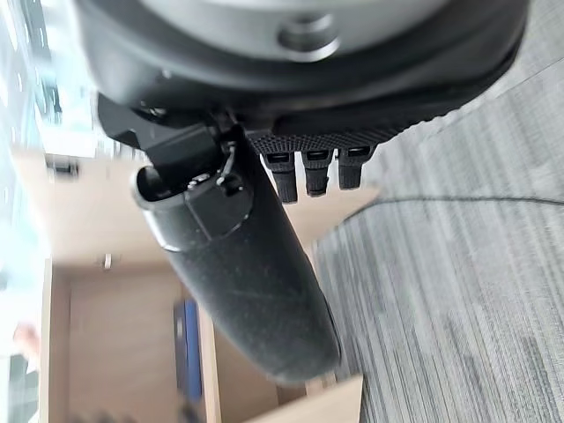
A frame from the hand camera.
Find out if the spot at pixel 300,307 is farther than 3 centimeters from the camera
Yep.
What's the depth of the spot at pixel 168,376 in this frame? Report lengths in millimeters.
Approximately 947 millimeters.
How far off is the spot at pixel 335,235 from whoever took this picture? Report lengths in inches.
Approximately 36.3 inches.
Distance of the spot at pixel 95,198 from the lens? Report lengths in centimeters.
Approximately 44.5 centimeters.
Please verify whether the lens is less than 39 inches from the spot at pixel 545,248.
Yep.
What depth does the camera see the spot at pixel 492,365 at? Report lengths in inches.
Approximately 20.8 inches.
